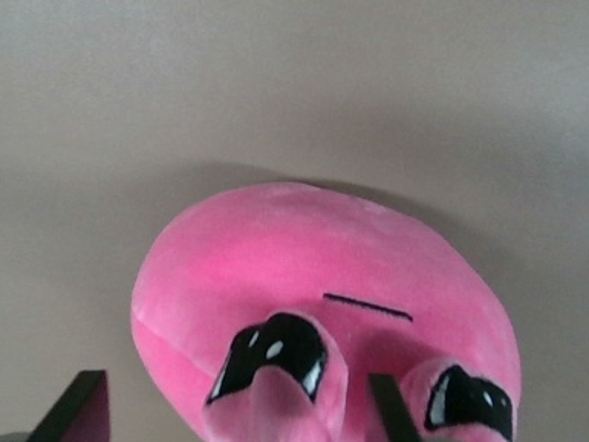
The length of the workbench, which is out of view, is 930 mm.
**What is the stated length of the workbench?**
The stated length of the workbench is 930 mm.

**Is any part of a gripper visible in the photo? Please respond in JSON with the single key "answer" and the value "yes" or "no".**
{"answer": "yes"}

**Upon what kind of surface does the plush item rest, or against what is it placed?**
The plush item is against a plain beige-grey surface.

**Quick one: depth of pixel [311, 346]?**
19.0 centimeters

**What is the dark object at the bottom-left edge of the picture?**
It appears to be one of the gripper's fingers.

**Depth of the pink toy near [300, 282] from the viewer?**
22.9 centimeters

